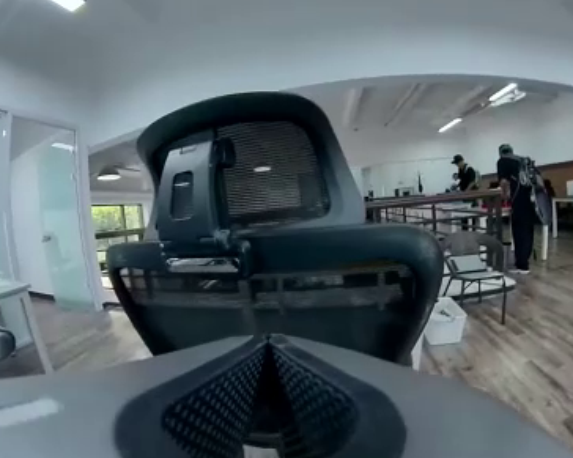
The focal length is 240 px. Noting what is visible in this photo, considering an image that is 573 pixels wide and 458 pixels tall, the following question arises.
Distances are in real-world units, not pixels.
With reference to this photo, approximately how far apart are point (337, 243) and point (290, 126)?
0.154 meters

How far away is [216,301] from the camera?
1.070 feet

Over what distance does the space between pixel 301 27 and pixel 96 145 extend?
2.790 metres

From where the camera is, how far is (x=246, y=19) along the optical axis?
6.327 feet

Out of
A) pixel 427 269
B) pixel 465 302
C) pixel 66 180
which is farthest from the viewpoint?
pixel 66 180

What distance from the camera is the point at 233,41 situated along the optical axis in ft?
6.570

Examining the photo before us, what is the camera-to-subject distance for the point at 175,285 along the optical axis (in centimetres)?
32.8

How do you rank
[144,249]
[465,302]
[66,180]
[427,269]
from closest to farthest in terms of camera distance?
[427,269] < [144,249] < [465,302] < [66,180]

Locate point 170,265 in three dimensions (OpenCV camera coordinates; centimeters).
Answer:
(-13.2, 4.2, 25.2)

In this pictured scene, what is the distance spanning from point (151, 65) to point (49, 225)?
103.71 inches

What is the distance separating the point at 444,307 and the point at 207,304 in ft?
6.272

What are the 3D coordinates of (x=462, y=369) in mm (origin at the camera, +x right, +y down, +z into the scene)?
(1083, 858, 1172)

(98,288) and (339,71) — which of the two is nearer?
(339,71)

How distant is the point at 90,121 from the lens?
2369 mm

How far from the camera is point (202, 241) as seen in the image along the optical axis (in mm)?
229

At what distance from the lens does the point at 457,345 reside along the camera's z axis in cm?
138.9

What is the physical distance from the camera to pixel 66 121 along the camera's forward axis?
212.5 centimetres

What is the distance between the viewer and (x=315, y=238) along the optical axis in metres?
0.256

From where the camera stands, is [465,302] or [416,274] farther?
[465,302]

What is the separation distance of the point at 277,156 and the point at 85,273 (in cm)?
343.6

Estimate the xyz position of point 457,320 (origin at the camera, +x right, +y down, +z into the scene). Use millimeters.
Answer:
(1168, 624, 1396)

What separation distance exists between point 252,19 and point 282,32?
36.2cm

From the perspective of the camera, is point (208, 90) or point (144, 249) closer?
point (144, 249)
